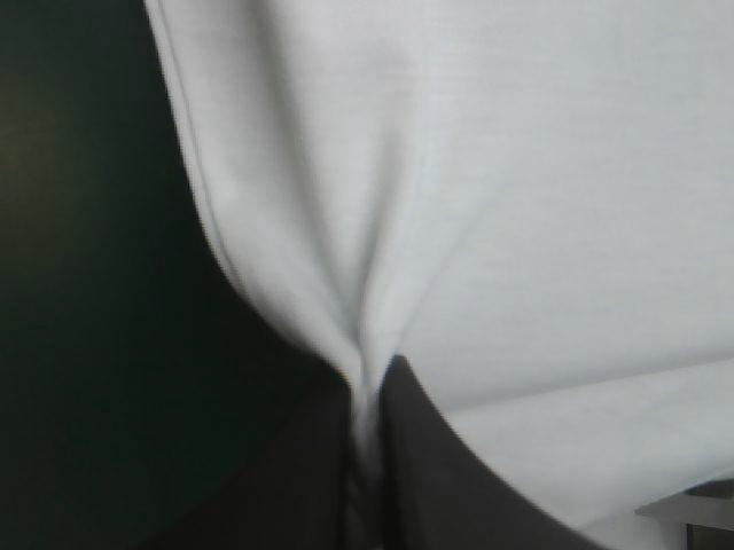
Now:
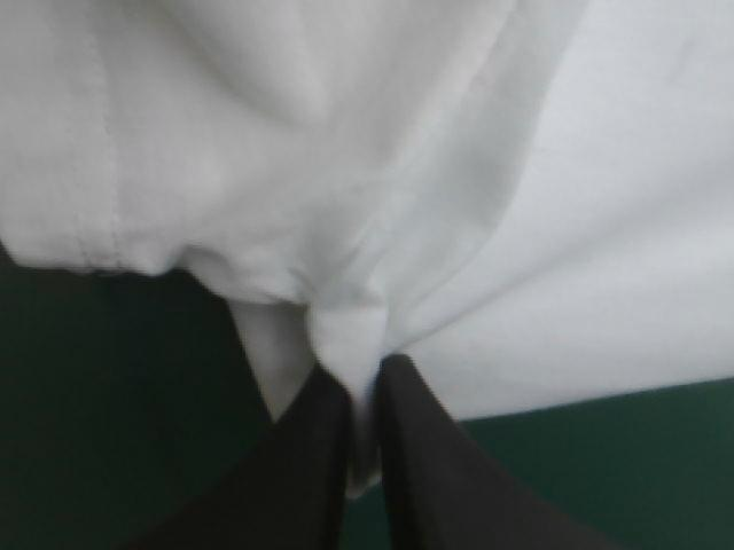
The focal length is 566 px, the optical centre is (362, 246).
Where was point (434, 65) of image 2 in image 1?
out of view
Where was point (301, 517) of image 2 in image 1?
on the gripper
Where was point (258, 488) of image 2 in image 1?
on the gripper
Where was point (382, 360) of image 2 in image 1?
moved
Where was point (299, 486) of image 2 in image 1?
on the gripper
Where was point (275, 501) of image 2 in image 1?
on the gripper
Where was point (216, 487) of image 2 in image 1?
on the gripper
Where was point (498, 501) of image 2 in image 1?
on the gripper
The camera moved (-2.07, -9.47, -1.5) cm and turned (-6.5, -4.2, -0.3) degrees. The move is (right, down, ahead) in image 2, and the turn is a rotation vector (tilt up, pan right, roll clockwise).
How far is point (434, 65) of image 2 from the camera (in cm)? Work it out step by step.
Same point in image 1: out of view, so can't triangulate
Depth ~ 10.4 cm
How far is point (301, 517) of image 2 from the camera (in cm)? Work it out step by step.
Same point in image 1: it moves with the camera, so can't triangulate
Depth ~ 6.4 cm
